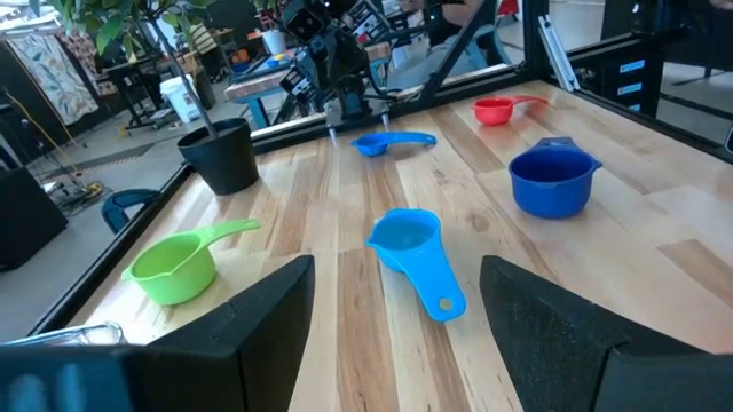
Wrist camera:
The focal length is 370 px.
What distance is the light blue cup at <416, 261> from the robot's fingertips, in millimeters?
205 millimeters.
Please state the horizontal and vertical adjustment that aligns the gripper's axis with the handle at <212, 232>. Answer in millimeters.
185 millimeters to the left, 110 millimeters down.
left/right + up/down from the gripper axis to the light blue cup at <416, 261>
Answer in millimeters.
29 millimeters to the right, 92 millimeters down.
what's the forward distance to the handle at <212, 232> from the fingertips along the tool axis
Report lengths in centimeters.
28.0 centimeters.
